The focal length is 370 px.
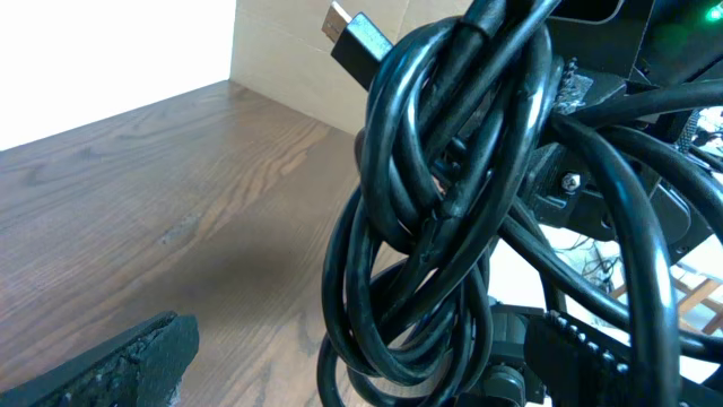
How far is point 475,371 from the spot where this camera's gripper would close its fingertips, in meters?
0.06

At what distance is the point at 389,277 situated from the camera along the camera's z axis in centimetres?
9.5

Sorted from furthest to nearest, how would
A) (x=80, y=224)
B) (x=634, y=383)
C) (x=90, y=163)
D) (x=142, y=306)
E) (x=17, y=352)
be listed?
(x=90, y=163) → (x=80, y=224) → (x=142, y=306) → (x=17, y=352) → (x=634, y=383)

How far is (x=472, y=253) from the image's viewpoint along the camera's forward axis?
0.271ft

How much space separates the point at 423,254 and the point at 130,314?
46.0cm

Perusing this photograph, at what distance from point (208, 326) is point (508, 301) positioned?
474 millimetres

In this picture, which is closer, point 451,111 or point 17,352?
point 451,111

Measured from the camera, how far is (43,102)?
1.934 feet

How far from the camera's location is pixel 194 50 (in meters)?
0.84

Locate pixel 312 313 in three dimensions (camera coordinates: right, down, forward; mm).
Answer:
(-71, 150, 500)

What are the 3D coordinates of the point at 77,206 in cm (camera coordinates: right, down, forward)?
(-41.4, 0.4, 52.4)

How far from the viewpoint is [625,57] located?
153 mm

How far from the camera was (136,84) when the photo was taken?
2.420ft

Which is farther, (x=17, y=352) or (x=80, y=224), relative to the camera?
(x=80, y=224)

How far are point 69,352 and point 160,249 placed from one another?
0.16 meters

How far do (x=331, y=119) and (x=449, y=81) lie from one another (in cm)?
90.0

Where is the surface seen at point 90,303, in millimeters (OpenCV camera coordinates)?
(-317, 116, 421)

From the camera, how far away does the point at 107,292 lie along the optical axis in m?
0.44

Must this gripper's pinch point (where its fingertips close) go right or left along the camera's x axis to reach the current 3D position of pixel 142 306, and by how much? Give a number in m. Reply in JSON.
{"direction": "left", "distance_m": 0.264}

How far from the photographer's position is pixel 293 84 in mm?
945

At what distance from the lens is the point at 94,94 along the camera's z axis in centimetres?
66.3

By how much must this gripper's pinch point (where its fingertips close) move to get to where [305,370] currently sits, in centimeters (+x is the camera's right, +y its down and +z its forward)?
(-6.9, 16.4, 34.0)

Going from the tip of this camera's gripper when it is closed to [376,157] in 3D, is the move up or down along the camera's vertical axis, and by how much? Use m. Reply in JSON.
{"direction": "up", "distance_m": 0.043}

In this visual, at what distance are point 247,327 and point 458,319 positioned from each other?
1.282 ft

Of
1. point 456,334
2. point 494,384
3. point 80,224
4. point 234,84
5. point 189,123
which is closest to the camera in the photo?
point 456,334

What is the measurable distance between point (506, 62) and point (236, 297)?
0.48 m

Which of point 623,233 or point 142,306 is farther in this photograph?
point 142,306
